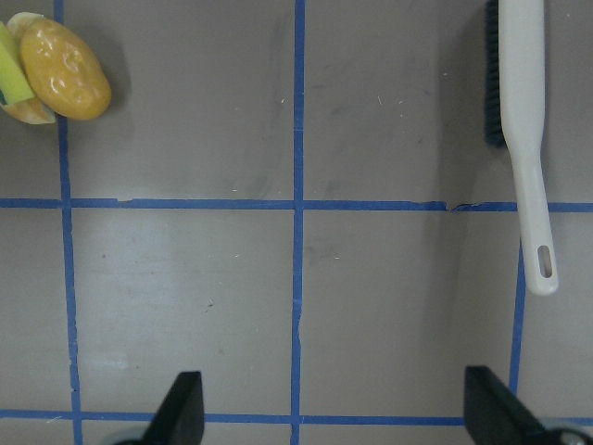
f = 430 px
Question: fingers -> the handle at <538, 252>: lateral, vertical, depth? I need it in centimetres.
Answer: My fingers reach the handle at <538, 252> once I move 19.6 cm to the right, 1.0 cm up and 21.9 cm forward.

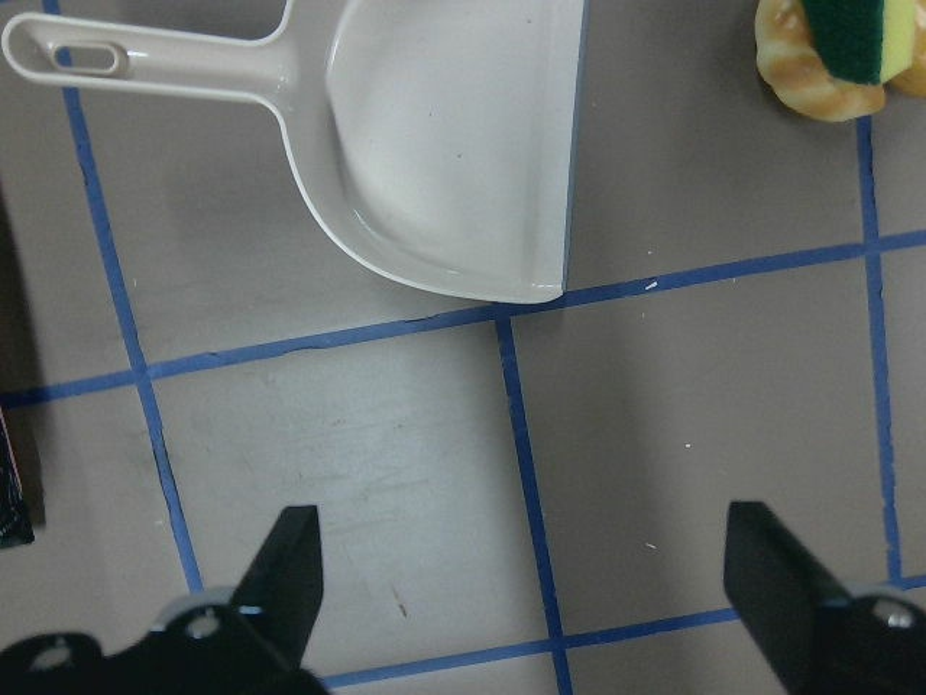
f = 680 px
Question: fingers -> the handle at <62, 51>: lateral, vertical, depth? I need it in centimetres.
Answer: My fingers reach the handle at <62, 51> once I move 22.9 cm to the left, 14.8 cm up and 21.8 cm forward.

